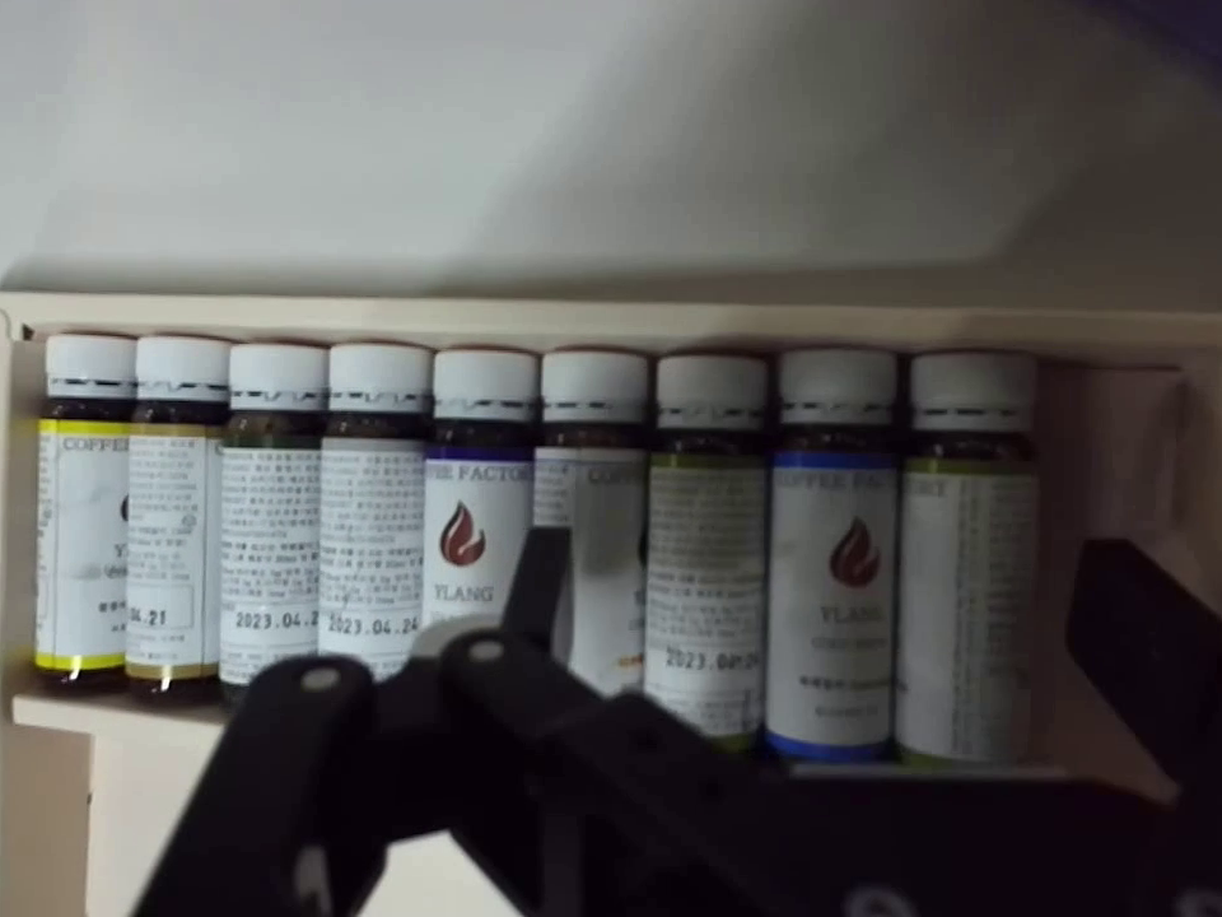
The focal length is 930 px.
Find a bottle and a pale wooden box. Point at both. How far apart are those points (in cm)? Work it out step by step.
Bottle: pixel (830, 632), depth ~ 16.3 cm
Pale wooden box: pixel (32, 785), depth ~ 21.4 cm
Offset in the image plane ~ 17.8 cm
Depth offset = 21.4 - 16.3 = 5.1 cm
Total distance = sqrt(offset in the image plane**2 + depth offset**2) = sqrt(17.8**2 + 5.1**2) = 18.5 cm
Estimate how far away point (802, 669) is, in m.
0.165
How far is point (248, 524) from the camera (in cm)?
19.2
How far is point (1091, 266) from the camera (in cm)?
17.7
